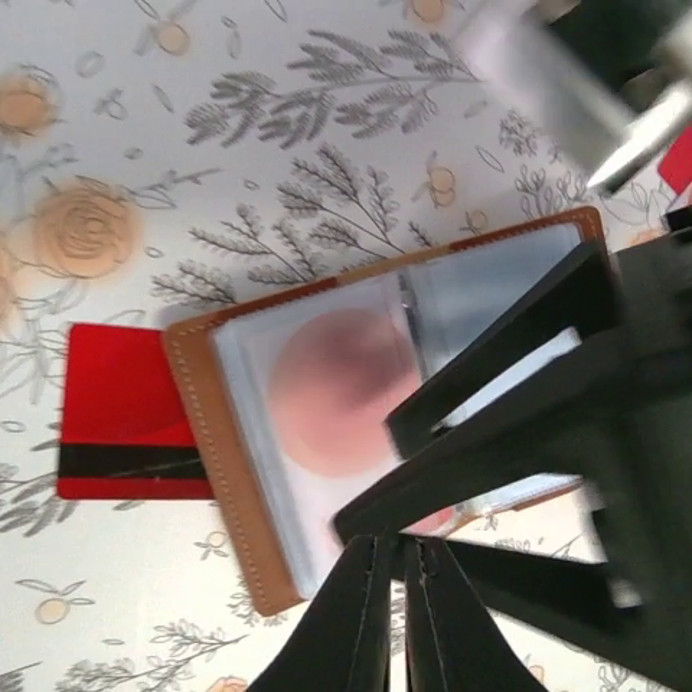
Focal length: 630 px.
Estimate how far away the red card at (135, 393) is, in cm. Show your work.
Physical span ≈ 5.3 cm
Opposite edges: (135, 329), (135, 498)
Span in pixels = 498 − 329 = 169 px
Depth = focal length × physical span / span in pixels = 630 × 5.3 / 169 = 19.8 cm
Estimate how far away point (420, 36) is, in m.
0.218
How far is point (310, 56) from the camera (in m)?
0.205
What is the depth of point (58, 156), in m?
0.181
